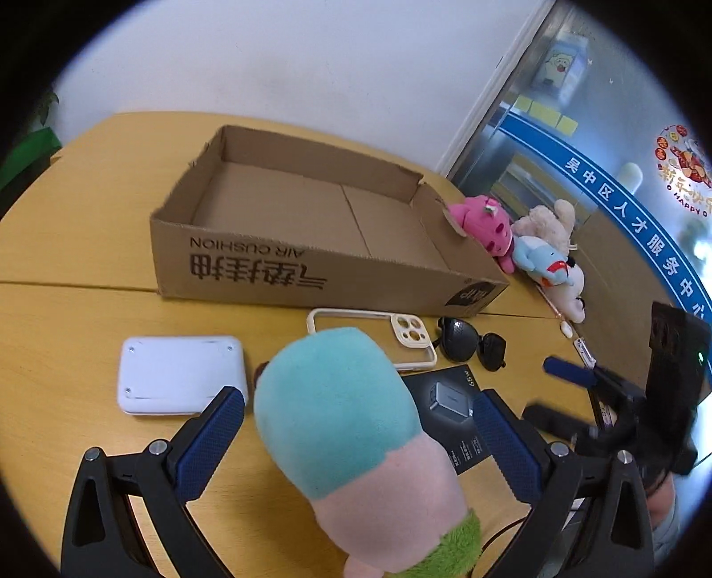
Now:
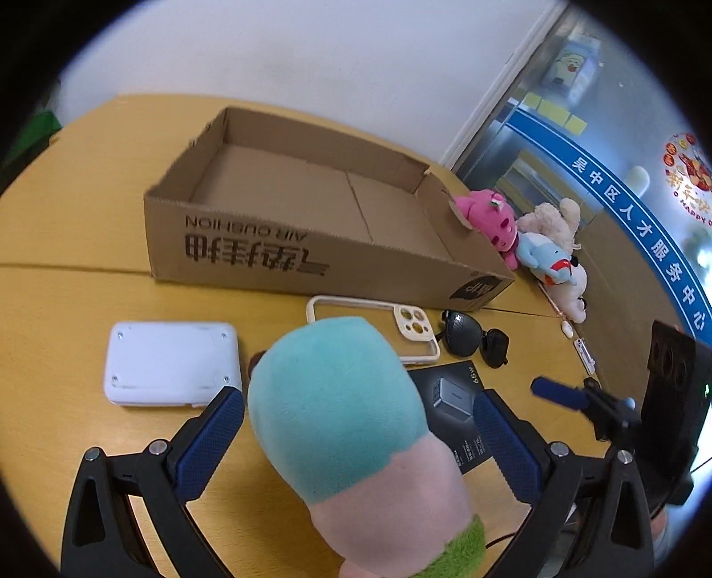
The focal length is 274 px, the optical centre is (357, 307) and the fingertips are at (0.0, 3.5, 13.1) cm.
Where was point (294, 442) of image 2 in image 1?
[297, 443]
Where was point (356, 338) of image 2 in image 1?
[353, 347]
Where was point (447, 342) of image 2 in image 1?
[445, 347]
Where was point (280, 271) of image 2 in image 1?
[280, 286]
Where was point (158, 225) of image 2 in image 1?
[164, 246]
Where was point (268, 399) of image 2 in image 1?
[272, 405]
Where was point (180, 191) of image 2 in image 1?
[183, 212]
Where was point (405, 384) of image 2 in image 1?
[399, 388]
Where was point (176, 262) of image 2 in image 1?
[182, 280]
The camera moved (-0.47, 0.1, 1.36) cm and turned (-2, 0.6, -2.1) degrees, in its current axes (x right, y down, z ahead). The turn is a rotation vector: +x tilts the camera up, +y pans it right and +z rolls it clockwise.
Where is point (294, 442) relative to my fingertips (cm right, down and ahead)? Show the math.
Match in image 1: (297, 443)
Lens distortion: large, but it has little effect on this depth
Without the rotation = (297, 443) rotated by (2, -0.6, 2.1) degrees = (290, 429)
Shift in y = 429 - 442 = -13 px
Pixels from centre = 429 - 307 = 122 px
Depth = (focal length × move down - pixels from centre × move ahead) / shift = (274 × 0.1 - 122 × 1.36) / (-13) = (27.4 - 165.92) / (-13) = -138.52 / (-13) = 10.7 cm
Right of the camera ≈ -2.7 cm
Down from the camera ≈ 5.9 cm
Offset = (right, down, depth) - fingertips = (-2.7, 5.9, 10.7) - (0.0, 3.5, 13.1) = (-2.7, 2.4, -2.4) cm
Between the fingers? maybe
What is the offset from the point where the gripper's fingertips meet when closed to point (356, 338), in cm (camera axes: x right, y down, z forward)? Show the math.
Match in image 1: (353, 347)
Lens distortion: small
Without the rotation = (353, 347) rotated by (2, -0.6, 2.1) degrees = (349, 337)
Shift in x = 349 - 356 = -7 px, too small to triangulate
Depth by eye ≈ 13.0 cm
Right of the camera = (x - centre x) × depth / focal length = (356 - 357) × 13.0 / 274 = 0.0 cm
Down from the camera = (y - centre y) × depth / focal length = (338 - 307) × 13.0 / 274 = 1.5 cm
Offset = (right, down, depth) - fingertips = (0.0, 1.5, 13.0) - (0.0, 3.5, 13.1) = (0.0, -2.0, -0.1) cm
Between the fingers? no
